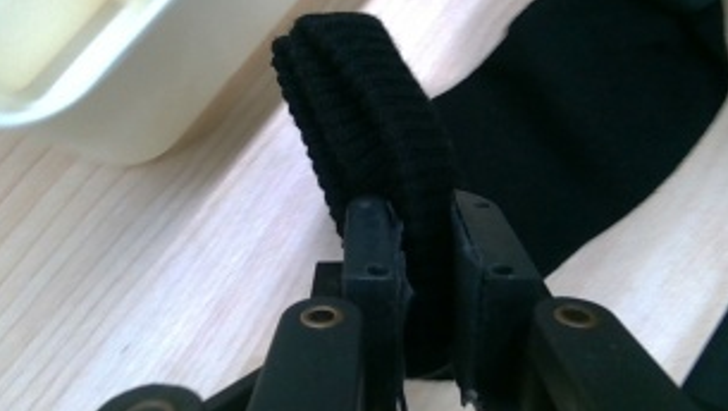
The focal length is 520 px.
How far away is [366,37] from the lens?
11.0cm

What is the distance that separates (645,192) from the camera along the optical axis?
0.207 m

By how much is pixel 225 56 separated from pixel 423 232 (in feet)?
0.391

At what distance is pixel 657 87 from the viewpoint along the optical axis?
0.690 feet

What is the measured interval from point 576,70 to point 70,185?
0.668 ft

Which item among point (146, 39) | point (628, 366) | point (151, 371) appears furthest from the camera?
point (151, 371)

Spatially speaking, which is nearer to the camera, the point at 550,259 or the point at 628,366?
the point at 628,366

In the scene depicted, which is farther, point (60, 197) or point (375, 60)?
point (60, 197)

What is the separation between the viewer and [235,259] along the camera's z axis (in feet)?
0.647

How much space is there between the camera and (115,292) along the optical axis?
0.193 metres

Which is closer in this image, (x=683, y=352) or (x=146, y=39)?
(x=146, y=39)

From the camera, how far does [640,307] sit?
20.1 centimetres

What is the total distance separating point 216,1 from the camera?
148mm

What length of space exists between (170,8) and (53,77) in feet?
0.332

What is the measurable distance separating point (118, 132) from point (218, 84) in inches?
1.84

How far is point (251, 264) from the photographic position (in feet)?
0.647

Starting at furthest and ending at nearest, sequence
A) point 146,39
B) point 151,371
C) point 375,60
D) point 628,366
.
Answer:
1. point 151,371
2. point 146,39
3. point 375,60
4. point 628,366

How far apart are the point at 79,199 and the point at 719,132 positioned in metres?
0.259

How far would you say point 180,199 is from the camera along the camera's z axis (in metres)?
0.199

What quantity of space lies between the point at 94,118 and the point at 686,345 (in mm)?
221

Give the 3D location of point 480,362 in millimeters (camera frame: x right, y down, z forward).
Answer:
(18, 24, 78)

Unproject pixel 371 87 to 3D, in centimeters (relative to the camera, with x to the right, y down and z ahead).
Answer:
(0.1, -2.3, 10.0)

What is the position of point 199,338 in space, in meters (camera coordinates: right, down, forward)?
(-0.061, 0.049, 0.192)
